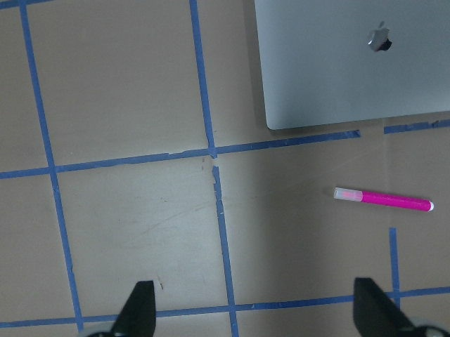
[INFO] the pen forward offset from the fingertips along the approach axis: 0.287 meters.
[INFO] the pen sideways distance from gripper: Right: 0.203 meters.
